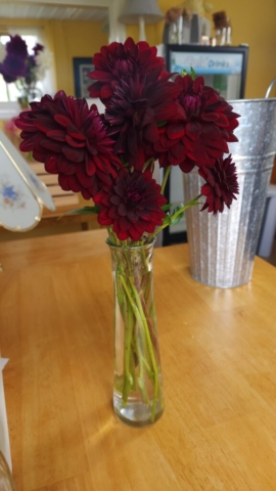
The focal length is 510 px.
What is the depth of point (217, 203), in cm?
59.8
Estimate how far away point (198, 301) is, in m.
1.02
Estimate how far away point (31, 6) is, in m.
2.60
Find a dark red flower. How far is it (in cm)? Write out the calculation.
Location: (70, 142)
Edges: (33, 102), (106, 183)
Apparent size = sqrt((106 - 33)^2 + (183 - 102)^2) = 109 px
True size: about 11.3 cm
Distance = focal length * true size / apparent size = 510 * 11.3 / 109 = 52.9 cm
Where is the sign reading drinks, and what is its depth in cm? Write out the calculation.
Location: (208, 62)
Edges: (172, 61), (241, 63)
Apparent size = sqrt((241 - 172)^2 + (63 - 61)^2) = 69 px
True size: about 35.5 cm
Distance = focal length * true size / apparent size = 510 * 35.5 / 69 = 262.4 cm
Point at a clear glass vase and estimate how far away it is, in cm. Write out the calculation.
Location: (135, 338)
Edges: (131, 248), (139, 426)
Apparent size = sqrt((139 - 131)^2 + (426 - 248)^2) = 178 px
True size: about 23.3 cm
Distance = focal length * true size / apparent size = 510 * 23.3 / 178 = 66.8 cm
